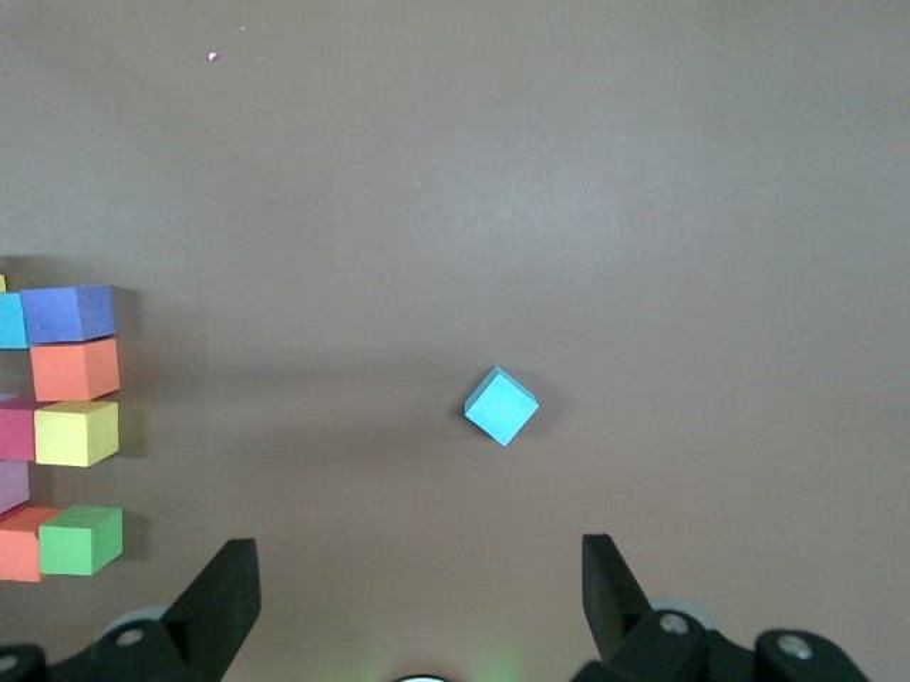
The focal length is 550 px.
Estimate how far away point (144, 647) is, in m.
0.10
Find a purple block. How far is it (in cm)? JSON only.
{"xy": [14, 472], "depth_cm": 65.7}
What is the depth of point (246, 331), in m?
0.66
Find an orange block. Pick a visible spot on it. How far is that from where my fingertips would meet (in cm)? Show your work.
Where the fingertips would meet: pixel (422, 543), depth ~ 16.4 cm
Orange block: pixel (67, 370), depth ~ 60.8 cm
Ahead = object depth - fingertip depth = 60.8 - 16.4 = 44.4 cm
Right of the fingertips ~ -42.5 cm
Down from the fingertips ~ -3.0 cm
Distance = sqrt(ahead**2 + right**2 + down**2) = sqrt(44.4**2 + (-42.5)**2 + (-3.0)**2) = 61.5 cm
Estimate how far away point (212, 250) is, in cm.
64.6
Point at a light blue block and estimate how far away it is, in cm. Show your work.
Position in the image: (10, 301)
Edges: (14, 293), (14, 348)
Size in the image = 348 - 293 = 55 px
True size ~ 6.1 cm
Depth = focal length * true size / size in the image = 550 * 6.1 / 55 = 61.0 cm
